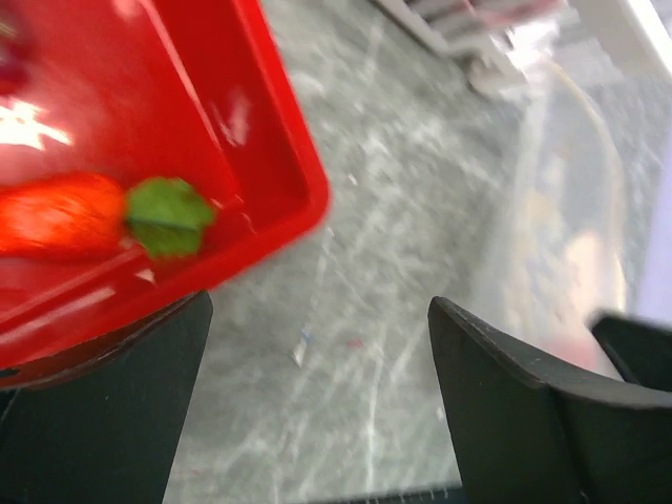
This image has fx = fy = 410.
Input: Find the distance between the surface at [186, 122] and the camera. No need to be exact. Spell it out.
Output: two hundred forty-one millimetres
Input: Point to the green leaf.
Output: [169, 217]
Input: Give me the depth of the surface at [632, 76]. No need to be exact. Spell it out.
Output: two hundred seventy-two millimetres
